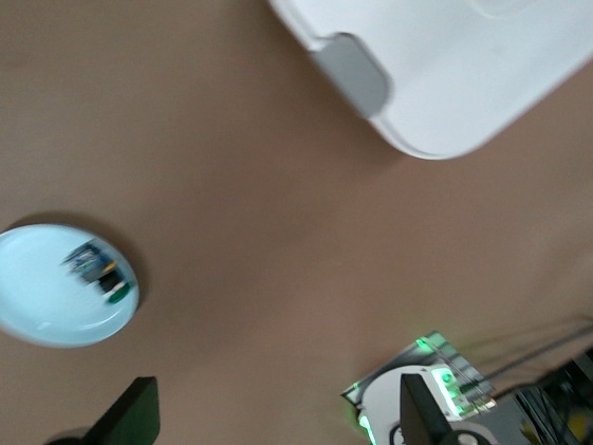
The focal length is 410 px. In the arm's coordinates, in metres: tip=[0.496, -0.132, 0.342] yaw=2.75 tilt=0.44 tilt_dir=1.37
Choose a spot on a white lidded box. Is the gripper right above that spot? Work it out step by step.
White lidded box: at (464, 48)
Where the gripper would land: (268, 131)
Gap right in the image ≈ 0.145 m
Gap up in the image ≈ 0.099 m
Image right, in the arm's axes = (cos(yaw), sin(yaw)) = (cos(2.75), sin(2.75)) = (-0.924, 0.382)
Image up, in the arm's axes = (-sin(yaw), cos(yaw)) = (-0.382, -0.924)
Move = gap right × image right + gap up × image up = 0.145 × (-0.924, 0.382) + 0.099 × (-0.382, -0.924) = (-0.172, -0.036) m
New position = tip + move = (0.496, -0.132) + (-0.172, -0.036) = (0.324, -0.168) m
Length of the move = √((-0.172)² + (-0.036)²) = 0.176 m
Lined up (within 0.02 m)? 0.176 ≥ 0.02, so no
